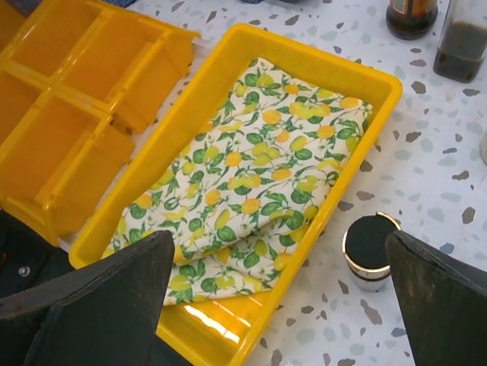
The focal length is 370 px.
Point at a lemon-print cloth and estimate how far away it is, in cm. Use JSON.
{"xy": [239, 197], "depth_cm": 41.7}
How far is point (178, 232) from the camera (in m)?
0.436
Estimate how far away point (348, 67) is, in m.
0.438
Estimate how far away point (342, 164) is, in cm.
42.6
